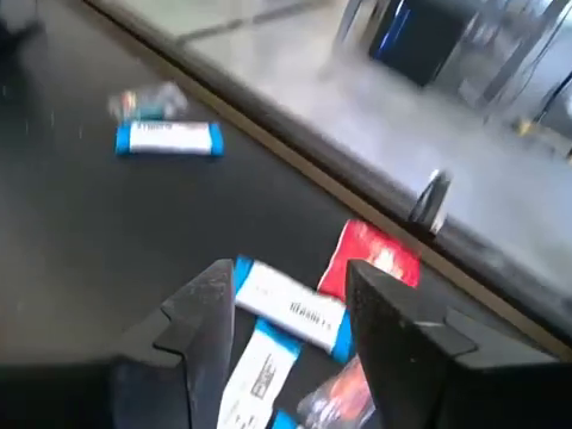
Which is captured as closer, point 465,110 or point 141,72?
point 141,72

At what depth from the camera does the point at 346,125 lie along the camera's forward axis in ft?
6.78

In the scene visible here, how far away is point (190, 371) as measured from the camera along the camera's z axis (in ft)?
0.19

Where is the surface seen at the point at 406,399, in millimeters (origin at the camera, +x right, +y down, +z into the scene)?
(23, 36, 77)

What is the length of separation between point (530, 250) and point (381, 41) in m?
1.62

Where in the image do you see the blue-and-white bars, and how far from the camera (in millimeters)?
(286, 306), 271 millimeters

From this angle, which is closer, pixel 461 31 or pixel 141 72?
pixel 141 72

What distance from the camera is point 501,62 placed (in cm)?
268.4

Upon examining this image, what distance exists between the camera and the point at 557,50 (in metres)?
3.05

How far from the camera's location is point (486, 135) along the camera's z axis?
2.40 meters

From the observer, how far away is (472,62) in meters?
2.73

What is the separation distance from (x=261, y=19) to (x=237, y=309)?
2.86 m

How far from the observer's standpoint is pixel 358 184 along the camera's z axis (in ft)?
1.25

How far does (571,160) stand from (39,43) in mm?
2861

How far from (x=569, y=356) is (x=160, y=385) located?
36.9cm

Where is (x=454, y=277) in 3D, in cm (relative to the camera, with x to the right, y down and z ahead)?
(14.2, 5.3, 34.2)

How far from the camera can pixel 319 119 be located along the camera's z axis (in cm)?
204.7

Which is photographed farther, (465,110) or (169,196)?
(465,110)
